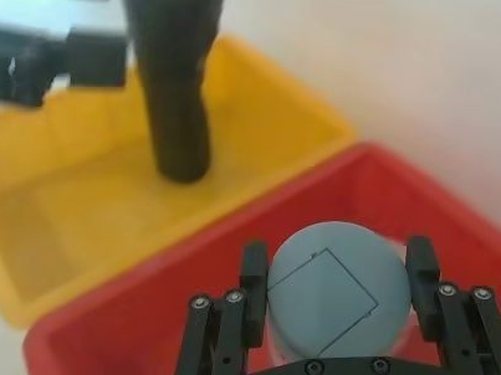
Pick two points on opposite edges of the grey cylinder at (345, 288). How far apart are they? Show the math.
Physical span ≈ 4.5 cm
Endpoints: (268, 294), (409, 284)
Apparent span = √((409 - 268)² + (294 - 284)²) = 141 px
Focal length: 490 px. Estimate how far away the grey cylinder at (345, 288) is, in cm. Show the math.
Depth = focal length · physical span / apparent span = 490 · 4.5 / 141 = 15.6 cm
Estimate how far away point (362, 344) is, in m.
0.146
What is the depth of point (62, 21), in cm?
50.3
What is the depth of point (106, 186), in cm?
36.9
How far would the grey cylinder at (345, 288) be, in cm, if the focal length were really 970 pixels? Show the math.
Depth = focal length · physical span / apparent span = 970 · 4.5 / 141 = 31.0 cm
